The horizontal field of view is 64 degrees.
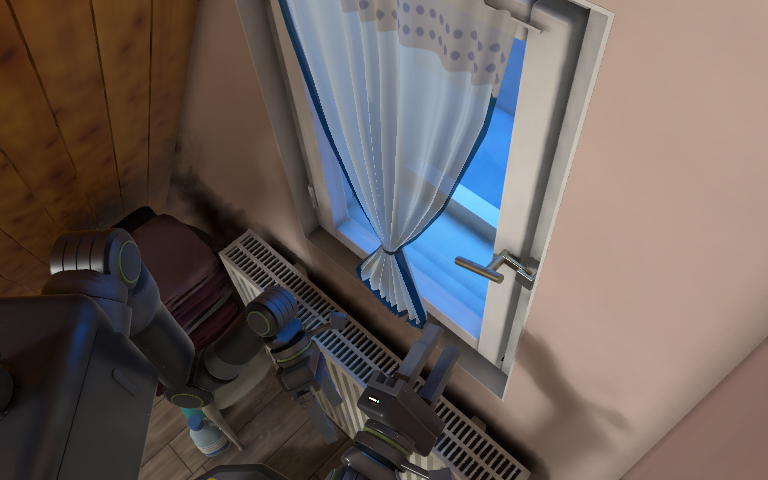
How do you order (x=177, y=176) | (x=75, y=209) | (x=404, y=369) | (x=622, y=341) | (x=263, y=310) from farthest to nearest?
(x=177, y=176)
(x=75, y=209)
(x=263, y=310)
(x=404, y=369)
(x=622, y=341)

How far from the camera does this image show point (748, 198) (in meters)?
0.431

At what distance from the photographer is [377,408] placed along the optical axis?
0.673 metres

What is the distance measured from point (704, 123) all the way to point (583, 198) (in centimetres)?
14.9

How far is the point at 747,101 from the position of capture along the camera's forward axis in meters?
0.386

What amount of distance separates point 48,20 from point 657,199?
2.071 ft

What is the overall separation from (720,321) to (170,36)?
813 millimetres

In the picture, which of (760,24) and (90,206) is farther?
(90,206)

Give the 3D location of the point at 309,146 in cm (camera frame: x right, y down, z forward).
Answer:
(-12.0, -15.1, 99.3)

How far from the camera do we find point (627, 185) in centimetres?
50.6

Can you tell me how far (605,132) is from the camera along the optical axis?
0.487 meters

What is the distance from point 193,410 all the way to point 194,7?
1.508m

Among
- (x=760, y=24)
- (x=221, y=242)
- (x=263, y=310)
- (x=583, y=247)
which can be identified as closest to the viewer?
(x=760, y=24)

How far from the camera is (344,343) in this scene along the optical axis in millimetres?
1231

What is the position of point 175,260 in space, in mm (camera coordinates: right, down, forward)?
(-480, 47, 1417)

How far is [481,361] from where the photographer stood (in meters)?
1.068

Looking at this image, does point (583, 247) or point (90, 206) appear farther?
point (90, 206)

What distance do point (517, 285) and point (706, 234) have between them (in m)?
0.352

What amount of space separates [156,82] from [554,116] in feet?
2.447

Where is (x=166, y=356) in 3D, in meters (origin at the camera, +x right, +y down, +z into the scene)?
(-0.366, 0.196, 1.037)

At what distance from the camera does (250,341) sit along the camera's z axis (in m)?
0.999

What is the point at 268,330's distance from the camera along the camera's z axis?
0.961m

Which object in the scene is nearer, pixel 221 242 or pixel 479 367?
pixel 479 367
